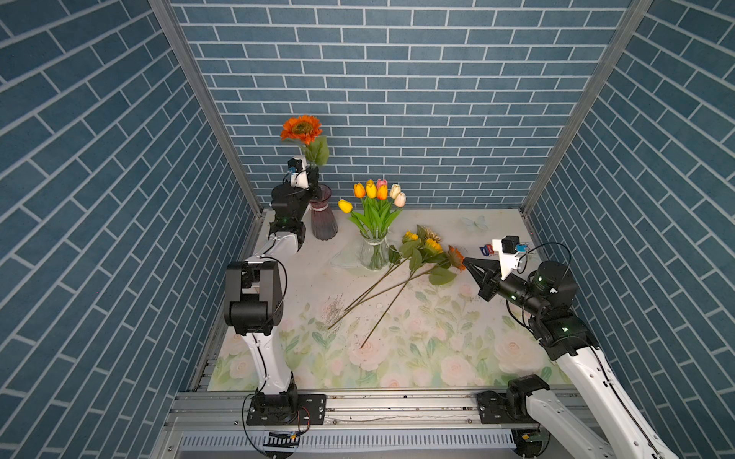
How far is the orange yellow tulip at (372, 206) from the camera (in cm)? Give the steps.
Real span ≈ 18.2 cm
Edges: (370, 178), (375, 233)
Span in pixels = √((375 - 370)² + (233 - 178)²) = 55 px
Focal length ≈ 280 px
Distance from the camera = focal length · real span / span in pixels = 280 · 18.2 / 55 = 92.7 cm
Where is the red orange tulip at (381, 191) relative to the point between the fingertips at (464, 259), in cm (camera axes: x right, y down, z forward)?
-20.4, -19.2, 15.2
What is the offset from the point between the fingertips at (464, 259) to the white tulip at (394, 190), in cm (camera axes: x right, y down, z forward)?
-16.3, -19.8, 17.7
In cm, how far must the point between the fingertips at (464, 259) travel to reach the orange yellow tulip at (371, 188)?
35.4
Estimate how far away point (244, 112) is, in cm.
93.6
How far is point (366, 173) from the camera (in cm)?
112.3
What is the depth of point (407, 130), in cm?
98.2
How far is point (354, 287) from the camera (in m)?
0.990
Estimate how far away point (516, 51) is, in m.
0.801
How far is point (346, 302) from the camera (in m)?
0.955
